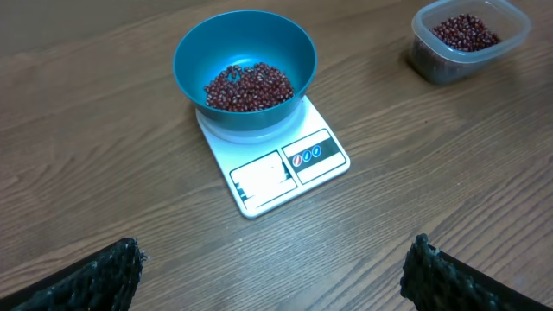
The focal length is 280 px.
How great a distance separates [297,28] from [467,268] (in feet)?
1.11

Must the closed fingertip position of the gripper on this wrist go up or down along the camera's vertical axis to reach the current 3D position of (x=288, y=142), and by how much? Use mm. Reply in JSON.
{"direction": "up", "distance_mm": 51}

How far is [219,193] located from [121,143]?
0.16 metres

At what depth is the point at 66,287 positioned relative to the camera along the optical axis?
65 mm

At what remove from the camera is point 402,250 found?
1.058ft

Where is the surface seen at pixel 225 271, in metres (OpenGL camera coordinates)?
(-0.059, -0.129, -0.313)

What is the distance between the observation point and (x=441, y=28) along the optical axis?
44.5 centimetres

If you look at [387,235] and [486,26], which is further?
[486,26]

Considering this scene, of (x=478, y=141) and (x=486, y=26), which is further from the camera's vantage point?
(x=486, y=26)

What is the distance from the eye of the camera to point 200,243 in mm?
327

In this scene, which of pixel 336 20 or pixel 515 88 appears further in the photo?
pixel 336 20

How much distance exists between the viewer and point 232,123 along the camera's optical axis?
0.32 metres

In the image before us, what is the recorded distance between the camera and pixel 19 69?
1.514 feet

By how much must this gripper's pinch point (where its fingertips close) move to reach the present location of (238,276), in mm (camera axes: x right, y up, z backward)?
(-43, -99, -215)

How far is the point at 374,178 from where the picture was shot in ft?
1.20

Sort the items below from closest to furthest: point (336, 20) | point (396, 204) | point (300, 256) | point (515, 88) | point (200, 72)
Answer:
1. point (300, 256)
2. point (396, 204)
3. point (200, 72)
4. point (515, 88)
5. point (336, 20)

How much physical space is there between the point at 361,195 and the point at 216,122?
201mm

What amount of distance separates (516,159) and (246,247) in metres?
0.38

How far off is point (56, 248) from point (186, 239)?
0.15m

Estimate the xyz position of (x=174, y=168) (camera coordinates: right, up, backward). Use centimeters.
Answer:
(-13.7, -1.7, -37.3)

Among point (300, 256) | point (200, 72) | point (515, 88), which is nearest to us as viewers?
point (300, 256)

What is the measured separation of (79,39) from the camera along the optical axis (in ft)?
1.63

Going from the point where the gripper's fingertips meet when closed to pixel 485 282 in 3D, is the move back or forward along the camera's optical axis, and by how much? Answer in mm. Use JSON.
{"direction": "back", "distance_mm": 29}

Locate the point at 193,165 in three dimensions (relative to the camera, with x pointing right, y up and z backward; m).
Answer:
(-0.112, -0.012, -0.375)

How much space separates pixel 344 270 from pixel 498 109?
34.5cm

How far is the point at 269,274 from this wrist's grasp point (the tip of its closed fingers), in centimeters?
23.7

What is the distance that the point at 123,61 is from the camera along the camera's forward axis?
1.543 feet
